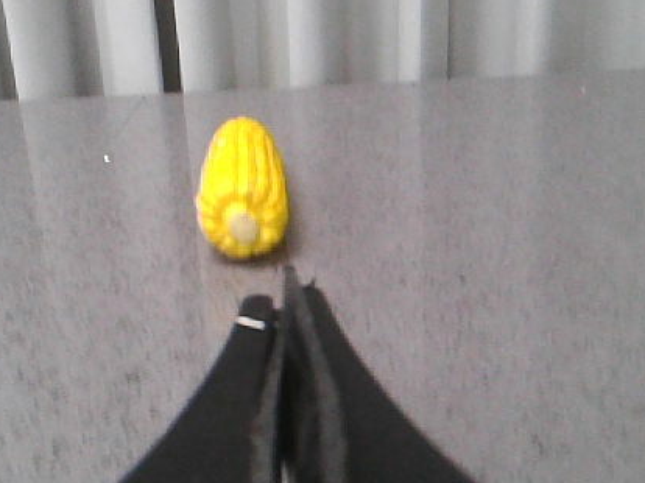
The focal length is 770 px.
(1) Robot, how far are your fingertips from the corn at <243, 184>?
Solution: About 28.9cm
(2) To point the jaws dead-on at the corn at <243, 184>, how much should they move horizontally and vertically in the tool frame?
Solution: Left 2.0cm, down 9.3cm
